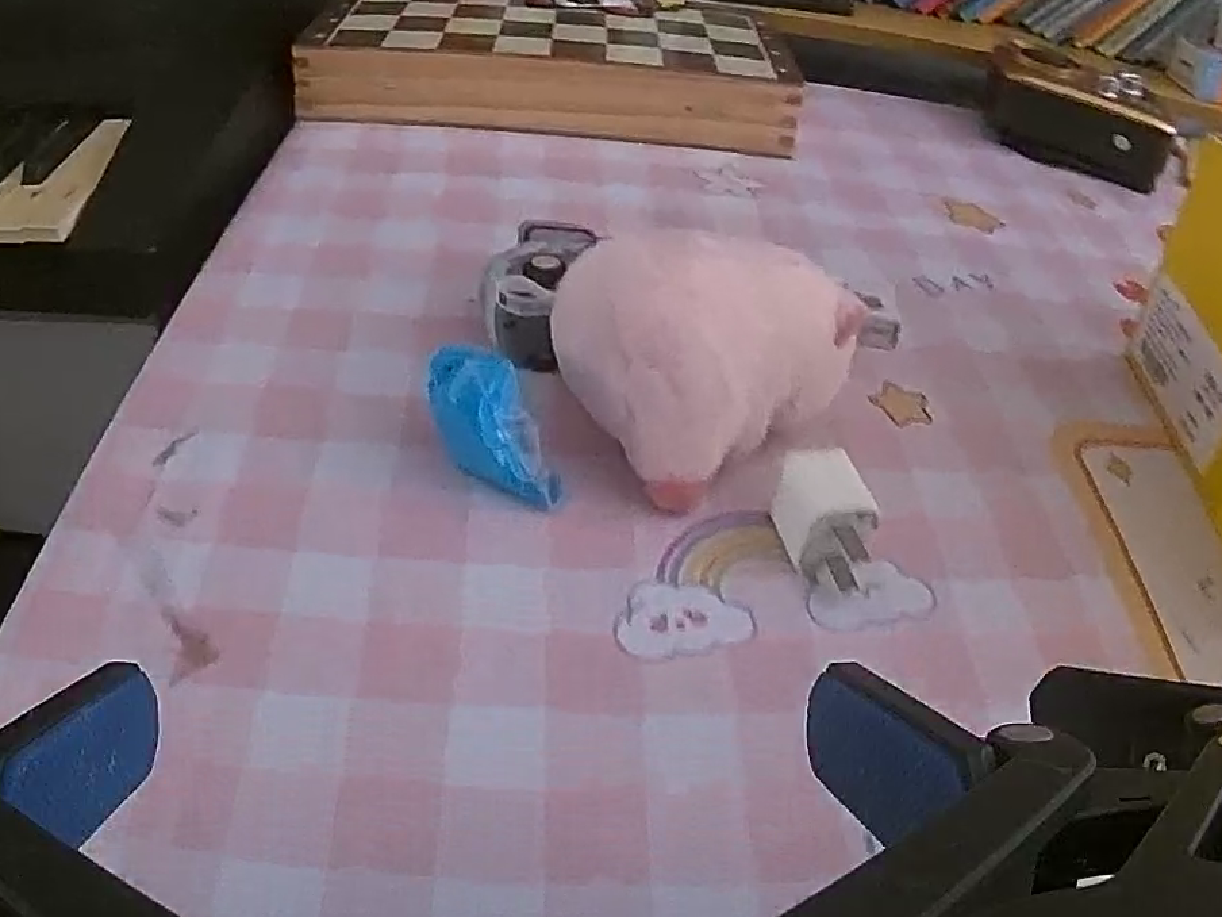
* **the chessboard-the pink plush toy closer to camera:** the pink plush toy
* **width of the blue packet at (x=473, y=390):** 3 centimeters
* **farther from lens, the blue packet at (x=473, y=390) or the keyboard:** the keyboard
* **the blue packet at (x=473, y=390) estimated length:** 5 centimeters
